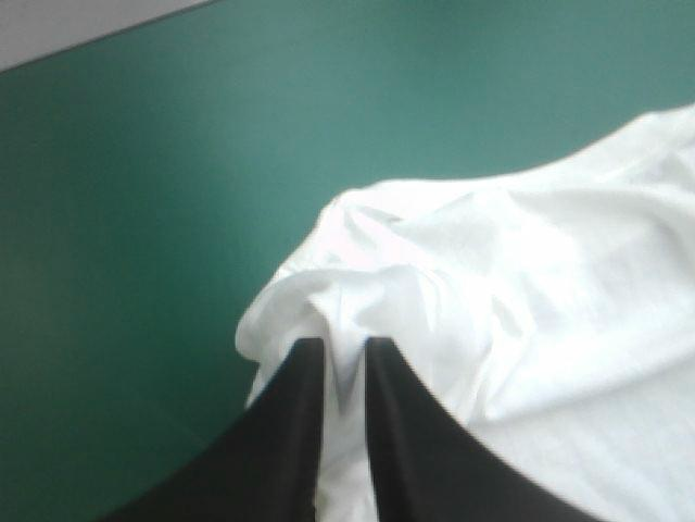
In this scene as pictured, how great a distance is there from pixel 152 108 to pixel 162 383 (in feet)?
0.529

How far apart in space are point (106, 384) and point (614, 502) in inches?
9.32

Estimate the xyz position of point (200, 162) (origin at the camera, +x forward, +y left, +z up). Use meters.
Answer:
(0.309, 0.082, 0.041)

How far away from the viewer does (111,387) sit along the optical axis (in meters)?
0.267

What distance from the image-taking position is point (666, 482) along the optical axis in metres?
0.229

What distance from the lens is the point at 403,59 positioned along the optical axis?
33.0 cm

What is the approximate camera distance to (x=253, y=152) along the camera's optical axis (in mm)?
310

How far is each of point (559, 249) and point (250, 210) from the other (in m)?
0.161

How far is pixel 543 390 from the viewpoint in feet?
0.756

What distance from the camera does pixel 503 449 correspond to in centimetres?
22.9

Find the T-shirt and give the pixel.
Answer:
(456, 295)

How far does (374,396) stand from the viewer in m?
0.099

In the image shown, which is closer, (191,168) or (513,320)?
(513,320)

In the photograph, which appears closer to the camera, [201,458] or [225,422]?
[201,458]

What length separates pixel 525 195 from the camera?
27.1 centimetres

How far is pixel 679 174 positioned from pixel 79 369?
316 millimetres

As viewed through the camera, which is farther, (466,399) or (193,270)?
(193,270)

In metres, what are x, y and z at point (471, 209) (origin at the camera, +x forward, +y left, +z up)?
(0.266, -0.064, 0.012)
